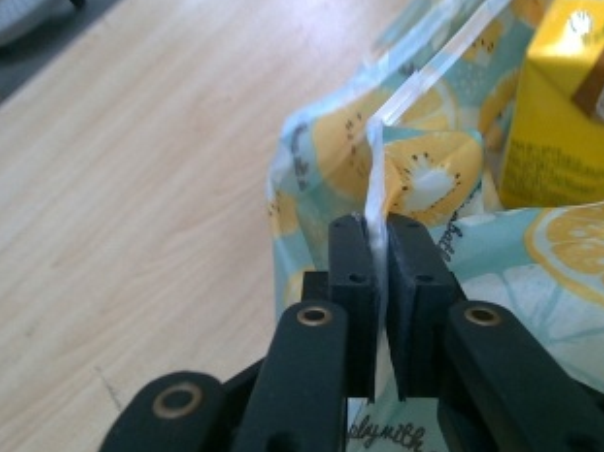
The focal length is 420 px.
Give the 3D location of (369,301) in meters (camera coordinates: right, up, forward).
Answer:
(0.013, -0.014, 0.078)

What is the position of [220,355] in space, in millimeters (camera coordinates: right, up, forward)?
(-40, -65, 213)

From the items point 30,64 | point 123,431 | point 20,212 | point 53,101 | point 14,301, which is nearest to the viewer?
point 123,431

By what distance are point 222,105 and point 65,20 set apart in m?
1.624

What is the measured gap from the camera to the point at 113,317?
0.801 ft

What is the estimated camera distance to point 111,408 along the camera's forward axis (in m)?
0.221

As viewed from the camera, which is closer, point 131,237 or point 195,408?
point 195,408

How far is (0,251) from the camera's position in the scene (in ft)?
0.972

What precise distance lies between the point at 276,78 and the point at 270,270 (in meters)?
0.136

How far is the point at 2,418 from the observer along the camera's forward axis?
240mm

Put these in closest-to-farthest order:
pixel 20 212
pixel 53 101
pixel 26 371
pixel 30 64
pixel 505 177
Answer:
pixel 505 177 < pixel 26 371 < pixel 20 212 < pixel 53 101 < pixel 30 64

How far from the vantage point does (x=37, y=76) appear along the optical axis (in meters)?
0.373

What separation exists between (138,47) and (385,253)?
1.077ft

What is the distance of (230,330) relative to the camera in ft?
0.713

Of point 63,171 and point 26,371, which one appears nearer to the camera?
point 26,371

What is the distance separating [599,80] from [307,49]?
215mm

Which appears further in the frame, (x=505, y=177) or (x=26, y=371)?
(x=26, y=371)

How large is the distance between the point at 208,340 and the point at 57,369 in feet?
0.305

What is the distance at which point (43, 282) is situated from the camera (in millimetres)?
272

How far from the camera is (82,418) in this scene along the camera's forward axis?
22.4cm

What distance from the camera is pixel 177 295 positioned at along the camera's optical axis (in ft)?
0.776

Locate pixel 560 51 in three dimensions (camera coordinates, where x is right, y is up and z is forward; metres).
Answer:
(0.066, 0.045, 0.102)
